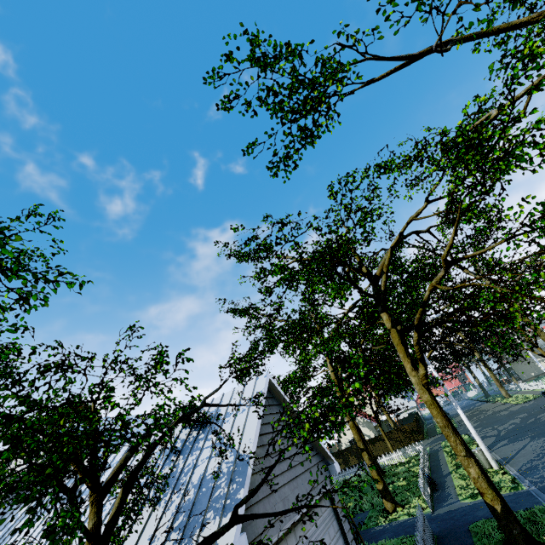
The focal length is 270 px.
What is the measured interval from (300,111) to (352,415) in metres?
8.18

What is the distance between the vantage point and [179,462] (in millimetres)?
7562

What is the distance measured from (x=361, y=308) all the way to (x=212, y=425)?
8.51 metres

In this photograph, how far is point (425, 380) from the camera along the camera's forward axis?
10.0m

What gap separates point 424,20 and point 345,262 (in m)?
7.48

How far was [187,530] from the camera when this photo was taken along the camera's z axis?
5.41 metres

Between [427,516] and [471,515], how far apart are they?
220 cm

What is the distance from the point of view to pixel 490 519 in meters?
10.3

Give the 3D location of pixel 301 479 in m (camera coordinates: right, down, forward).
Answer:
(0.87, 6.15, 8.11)

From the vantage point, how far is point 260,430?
7.57 meters

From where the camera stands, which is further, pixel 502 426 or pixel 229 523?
pixel 502 426

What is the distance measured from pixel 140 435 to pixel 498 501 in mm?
10872

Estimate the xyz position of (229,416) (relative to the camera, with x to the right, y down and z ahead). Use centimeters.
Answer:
(-128, 430, 811)

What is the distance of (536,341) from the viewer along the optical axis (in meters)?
23.8

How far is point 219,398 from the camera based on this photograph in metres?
9.51

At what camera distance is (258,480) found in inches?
254

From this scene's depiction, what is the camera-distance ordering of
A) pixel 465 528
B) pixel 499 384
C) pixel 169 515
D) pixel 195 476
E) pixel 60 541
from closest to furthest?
pixel 60 541 < pixel 169 515 < pixel 195 476 < pixel 465 528 < pixel 499 384

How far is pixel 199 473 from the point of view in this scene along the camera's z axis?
22.0 feet

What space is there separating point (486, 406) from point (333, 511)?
4741 centimetres

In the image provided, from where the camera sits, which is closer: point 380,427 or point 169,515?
point 169,515

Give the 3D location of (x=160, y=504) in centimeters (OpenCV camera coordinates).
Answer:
(-269, 557, 654)

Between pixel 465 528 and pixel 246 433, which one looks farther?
pixel 465 528

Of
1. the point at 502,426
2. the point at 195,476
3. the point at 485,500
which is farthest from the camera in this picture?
the point at 502,426
